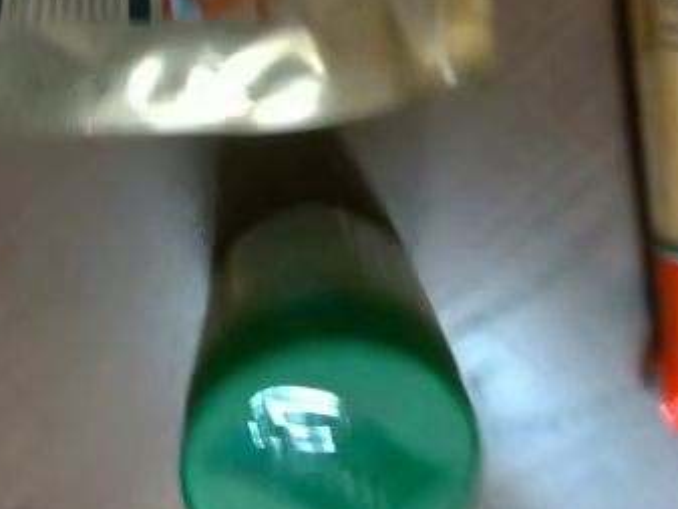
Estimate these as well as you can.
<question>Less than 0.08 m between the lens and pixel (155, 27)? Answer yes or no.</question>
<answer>no</answer>
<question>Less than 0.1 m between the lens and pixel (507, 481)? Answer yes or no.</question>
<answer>no</answer>
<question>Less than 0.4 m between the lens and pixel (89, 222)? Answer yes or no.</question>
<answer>yes</answer>
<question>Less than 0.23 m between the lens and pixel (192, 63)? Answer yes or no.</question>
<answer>yes</answer>
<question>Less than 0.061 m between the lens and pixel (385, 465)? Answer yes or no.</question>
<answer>no</answer>
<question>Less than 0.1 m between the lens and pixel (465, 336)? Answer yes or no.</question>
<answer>no</answer>
